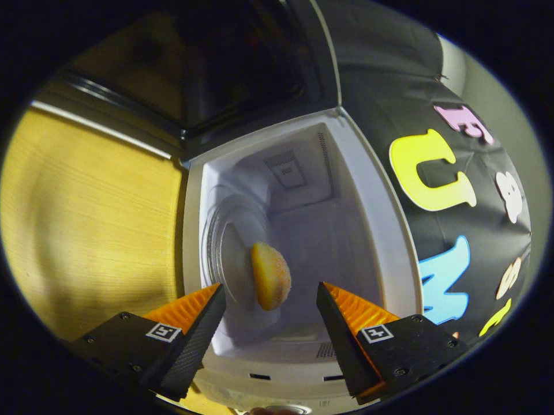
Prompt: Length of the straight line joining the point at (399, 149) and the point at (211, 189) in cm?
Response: Somewhere around 51.8 cm.

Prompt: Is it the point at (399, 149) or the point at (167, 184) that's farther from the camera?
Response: I'd go with the point at (399, 149).

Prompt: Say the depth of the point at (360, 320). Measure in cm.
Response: Roughly 7.9 cm from the viewpoint.

